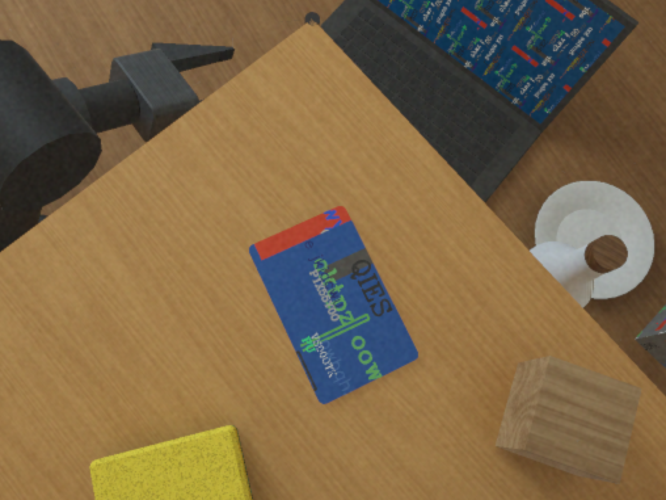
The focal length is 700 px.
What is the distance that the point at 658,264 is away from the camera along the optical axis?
91.8 centimetres

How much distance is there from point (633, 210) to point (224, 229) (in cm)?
71.5

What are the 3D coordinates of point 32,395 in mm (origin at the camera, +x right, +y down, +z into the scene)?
(-141, 68, 327)

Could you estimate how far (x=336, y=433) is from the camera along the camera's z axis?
0.334 metres

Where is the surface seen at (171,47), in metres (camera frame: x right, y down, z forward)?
(-0.181, -0.225, 0.782)

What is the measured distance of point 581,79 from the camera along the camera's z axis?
0.850 meters

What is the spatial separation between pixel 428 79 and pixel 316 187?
24.62 inches

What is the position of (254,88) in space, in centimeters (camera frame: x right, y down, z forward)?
(-4.1, -8.5, 37.1)

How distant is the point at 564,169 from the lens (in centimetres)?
93.8

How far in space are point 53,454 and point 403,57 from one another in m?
0.749

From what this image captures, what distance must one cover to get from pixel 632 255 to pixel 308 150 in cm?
67.2

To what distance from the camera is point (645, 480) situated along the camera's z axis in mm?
340

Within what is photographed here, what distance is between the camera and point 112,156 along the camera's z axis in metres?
0.894

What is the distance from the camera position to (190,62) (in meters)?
0.792

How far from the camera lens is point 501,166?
3.018 feet

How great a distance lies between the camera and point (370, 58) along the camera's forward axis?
0.941 m

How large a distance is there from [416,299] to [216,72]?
2.183 ft

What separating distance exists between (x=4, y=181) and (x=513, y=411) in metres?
0.415
